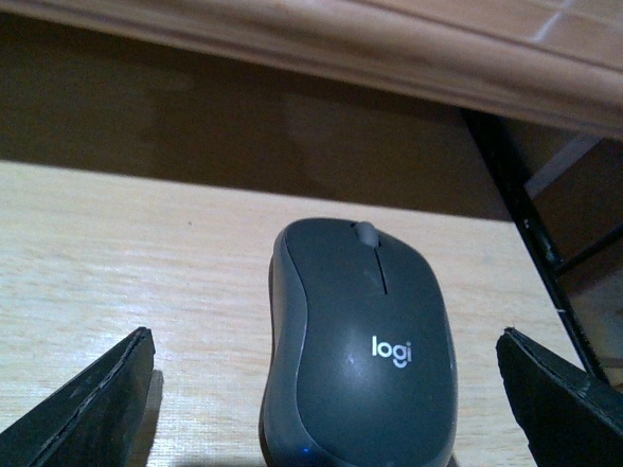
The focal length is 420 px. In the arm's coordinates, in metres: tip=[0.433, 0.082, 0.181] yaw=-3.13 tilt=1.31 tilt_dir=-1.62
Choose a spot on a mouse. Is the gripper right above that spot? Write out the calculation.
Mouse: at (361, 361)
Spot straight below the gripper: (304, 372)
Gap right in the picture ≈ 0.014 m
Gap up in the picture ≈ 0.002 m
Picture right, in the arm's axes = (cos(yaw), sin(yaw)) = (cos(-3.13), sin(-3.13)) = (-1.000, -0.012)
Picture up, in the arm's axes = (-sin(yaw), cos(yaw)) = (0.012, -1.000)
Move = gap right · picture right + gap up · picture up = 0.014 · (-1.000, -0.012) + 0.002 · (0.012, -1.000) = (-0.014, -0.002) m
New position = tip + move = (0.433, 0.082) + (-0.014, -0.002) = (0.419, 0.080) m
Length of the move = √((-0.014)² + (-0.002)²) = 0.014 m
Lined up (within 0.02 m)? 0.014 < 0.02, so yes
